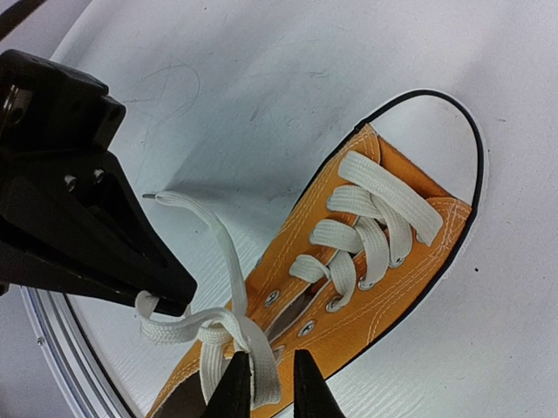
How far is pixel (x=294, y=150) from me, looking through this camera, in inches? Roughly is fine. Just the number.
8

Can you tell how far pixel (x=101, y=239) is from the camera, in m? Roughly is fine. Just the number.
0.09

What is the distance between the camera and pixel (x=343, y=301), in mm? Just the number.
117

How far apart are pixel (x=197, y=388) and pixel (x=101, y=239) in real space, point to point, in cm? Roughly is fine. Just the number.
9

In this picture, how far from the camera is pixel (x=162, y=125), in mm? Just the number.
243

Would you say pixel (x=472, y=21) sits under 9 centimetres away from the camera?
no

